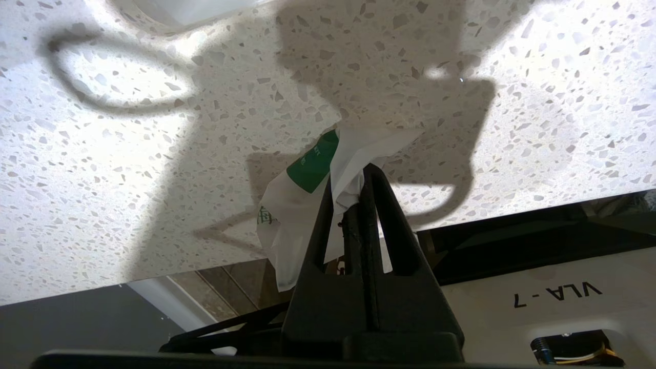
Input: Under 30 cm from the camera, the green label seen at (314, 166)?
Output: yes
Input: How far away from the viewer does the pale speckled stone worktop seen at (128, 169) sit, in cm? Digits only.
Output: 17
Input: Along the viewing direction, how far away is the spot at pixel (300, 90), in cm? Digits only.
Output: 14
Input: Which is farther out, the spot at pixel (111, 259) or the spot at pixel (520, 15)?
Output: spot at pixel (111, 259)
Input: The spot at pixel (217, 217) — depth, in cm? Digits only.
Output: 19
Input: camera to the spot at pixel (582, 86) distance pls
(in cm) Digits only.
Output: 13
